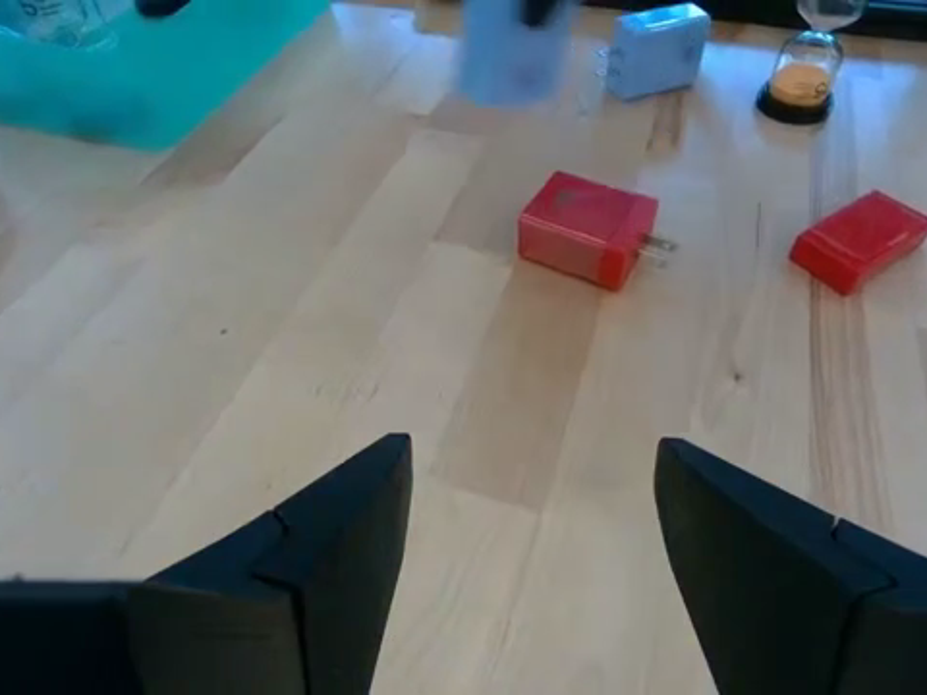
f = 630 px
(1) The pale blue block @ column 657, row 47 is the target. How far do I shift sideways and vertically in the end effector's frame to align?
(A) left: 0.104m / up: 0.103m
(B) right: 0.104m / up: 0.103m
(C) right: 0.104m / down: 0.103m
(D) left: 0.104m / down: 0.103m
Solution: (B)
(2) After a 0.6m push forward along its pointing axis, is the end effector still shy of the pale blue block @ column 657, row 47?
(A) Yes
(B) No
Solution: (B)
